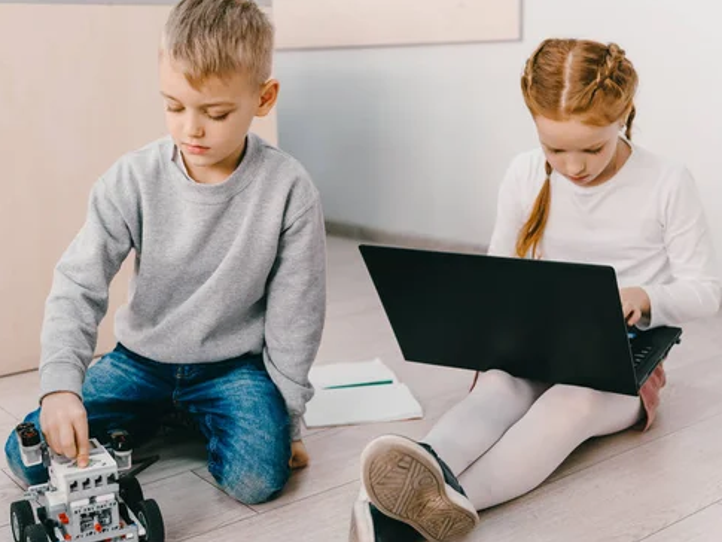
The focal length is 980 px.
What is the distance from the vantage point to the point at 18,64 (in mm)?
1694

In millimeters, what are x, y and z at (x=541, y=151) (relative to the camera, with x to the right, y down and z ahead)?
(265, -176, 1457)

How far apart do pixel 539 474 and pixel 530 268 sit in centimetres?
27

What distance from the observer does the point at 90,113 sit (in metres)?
1.78

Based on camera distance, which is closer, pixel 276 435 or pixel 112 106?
pixel 276 435

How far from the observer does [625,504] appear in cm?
119

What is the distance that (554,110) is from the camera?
1.26 metres

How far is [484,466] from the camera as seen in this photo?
119cm

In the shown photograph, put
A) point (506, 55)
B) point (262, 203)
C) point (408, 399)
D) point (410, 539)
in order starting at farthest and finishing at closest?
point (506, 55) > point (408, 399) > point (262, 203) > point (410, 539)

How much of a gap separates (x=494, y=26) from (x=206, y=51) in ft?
4.51

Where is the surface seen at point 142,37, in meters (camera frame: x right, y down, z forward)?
(-0.40, -0.43, 1.82)

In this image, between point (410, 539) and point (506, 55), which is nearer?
point (410, 539)

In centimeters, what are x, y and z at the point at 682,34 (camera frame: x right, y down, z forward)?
(66, -48, 203)

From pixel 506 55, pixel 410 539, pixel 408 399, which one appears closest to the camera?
pixel 410 539

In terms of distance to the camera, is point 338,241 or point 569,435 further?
point 338,241

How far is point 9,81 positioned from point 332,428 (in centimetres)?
83

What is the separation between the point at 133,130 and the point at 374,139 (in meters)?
1.11

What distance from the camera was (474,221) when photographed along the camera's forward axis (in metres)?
2.56

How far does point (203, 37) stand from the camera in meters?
1.14

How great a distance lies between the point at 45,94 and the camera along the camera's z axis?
173cm

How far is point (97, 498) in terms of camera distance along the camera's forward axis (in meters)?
1.04

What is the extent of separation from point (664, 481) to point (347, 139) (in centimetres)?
185

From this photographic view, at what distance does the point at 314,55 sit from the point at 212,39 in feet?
6.07
